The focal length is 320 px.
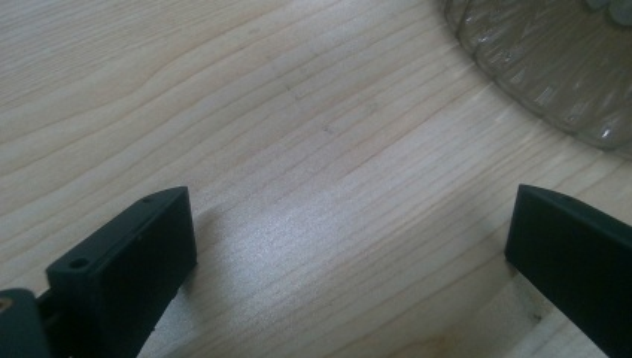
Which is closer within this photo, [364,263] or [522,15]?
[364,263]

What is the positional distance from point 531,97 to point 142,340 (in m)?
0.141

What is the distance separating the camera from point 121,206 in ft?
0.339

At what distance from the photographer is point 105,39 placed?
0.128m

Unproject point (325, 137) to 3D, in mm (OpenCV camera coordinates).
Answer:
(3, -14, 112)

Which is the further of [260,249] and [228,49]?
[228,49]

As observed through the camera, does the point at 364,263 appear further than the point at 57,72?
No

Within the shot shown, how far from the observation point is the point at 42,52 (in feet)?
0.410

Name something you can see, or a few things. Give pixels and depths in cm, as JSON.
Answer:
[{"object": "bin", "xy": [552, 75], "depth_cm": 12.0}]

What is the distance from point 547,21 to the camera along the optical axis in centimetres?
12.6

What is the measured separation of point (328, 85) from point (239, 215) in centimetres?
5.7

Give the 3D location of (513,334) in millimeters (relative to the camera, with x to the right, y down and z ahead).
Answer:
(56, 44, 91)

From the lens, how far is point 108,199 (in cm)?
10.4

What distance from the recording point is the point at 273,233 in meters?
0.101

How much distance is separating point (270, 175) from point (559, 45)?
0.120 m

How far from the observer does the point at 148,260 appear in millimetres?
66

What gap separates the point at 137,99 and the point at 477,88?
4.94 inches

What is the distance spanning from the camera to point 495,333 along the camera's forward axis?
0.300ft
